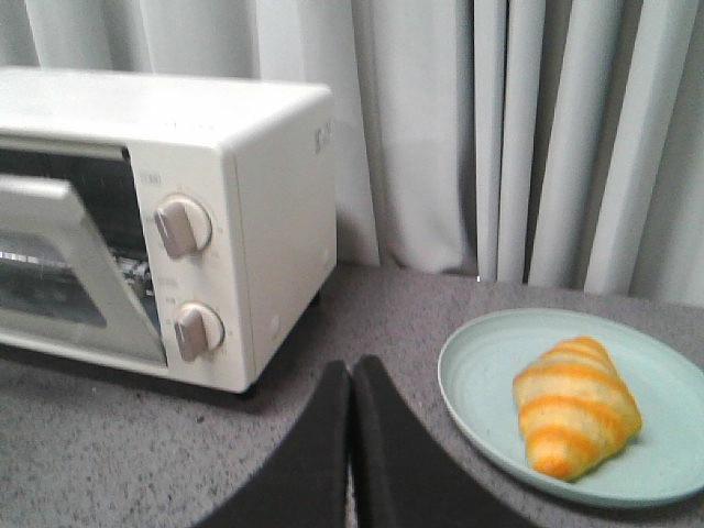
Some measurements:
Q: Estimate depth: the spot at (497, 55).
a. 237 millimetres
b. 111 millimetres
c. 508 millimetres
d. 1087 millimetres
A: c
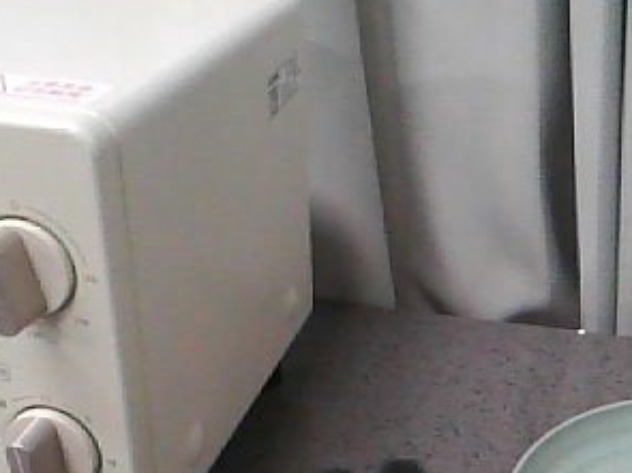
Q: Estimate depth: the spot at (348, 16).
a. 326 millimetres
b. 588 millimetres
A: b
